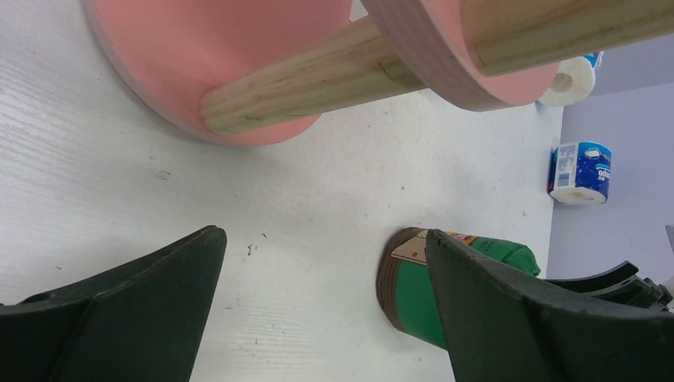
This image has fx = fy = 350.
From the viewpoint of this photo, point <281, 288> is 0.283 metres away.
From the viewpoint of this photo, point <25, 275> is 0.174 metres away.
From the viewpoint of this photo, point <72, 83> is 0.186 metres away.
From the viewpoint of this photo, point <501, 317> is 0.081 metres away.
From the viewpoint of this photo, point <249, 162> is 0.261 metres away.
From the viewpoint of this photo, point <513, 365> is 0.076 metres away.
